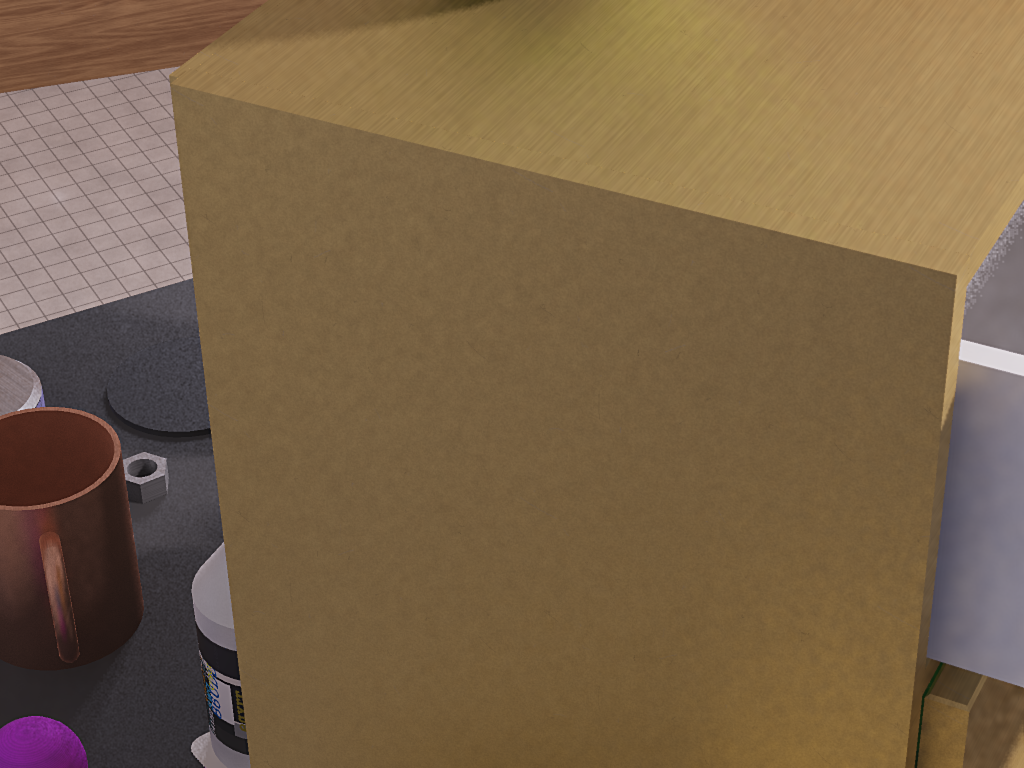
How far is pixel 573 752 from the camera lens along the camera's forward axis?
66.3 cm

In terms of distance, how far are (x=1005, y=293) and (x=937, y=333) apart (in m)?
0.215

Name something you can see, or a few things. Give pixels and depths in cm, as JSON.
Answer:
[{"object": "nut", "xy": [146, 477], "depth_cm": 128.3}]

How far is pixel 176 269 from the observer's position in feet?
10.204

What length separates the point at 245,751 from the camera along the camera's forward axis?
3.616 feet

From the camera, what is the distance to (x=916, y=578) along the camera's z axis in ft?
1.870

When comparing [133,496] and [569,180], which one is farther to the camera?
[133,496]

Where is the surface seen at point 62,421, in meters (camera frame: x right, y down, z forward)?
(-0.227, 0.019, 1.187)

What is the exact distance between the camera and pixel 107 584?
1.165 meters

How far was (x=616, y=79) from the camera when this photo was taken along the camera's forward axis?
59.7 cm

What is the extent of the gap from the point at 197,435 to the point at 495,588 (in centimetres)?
71.6

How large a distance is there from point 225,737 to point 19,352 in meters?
0.390

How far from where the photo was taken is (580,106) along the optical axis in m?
0.586

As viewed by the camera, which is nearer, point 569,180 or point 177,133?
point 569,180

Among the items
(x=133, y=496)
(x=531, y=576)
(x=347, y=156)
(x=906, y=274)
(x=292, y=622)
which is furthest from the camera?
(x=133, y=496)

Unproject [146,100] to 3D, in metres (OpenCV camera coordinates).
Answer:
(-0.544, -0.422, 3.495)

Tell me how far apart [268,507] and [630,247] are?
0.163m

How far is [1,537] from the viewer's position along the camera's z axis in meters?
1.130
